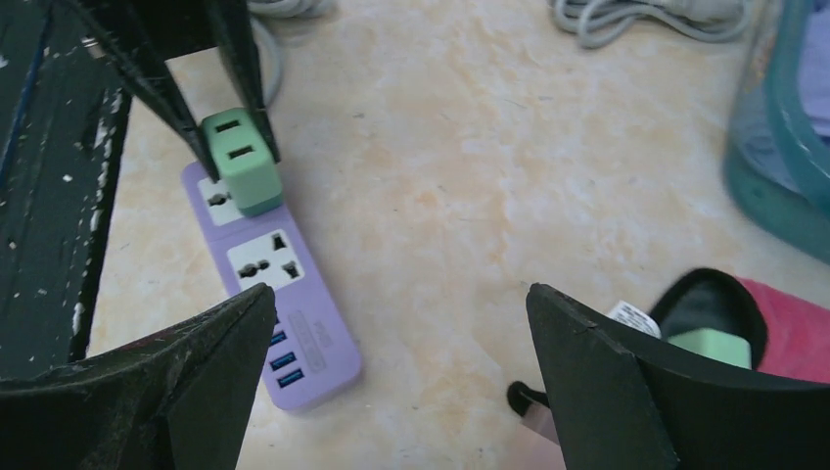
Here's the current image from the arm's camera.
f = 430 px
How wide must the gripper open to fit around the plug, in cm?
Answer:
2.6 cm.
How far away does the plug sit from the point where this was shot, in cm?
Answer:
20.7 cm.
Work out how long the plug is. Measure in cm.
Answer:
5.6 cm.
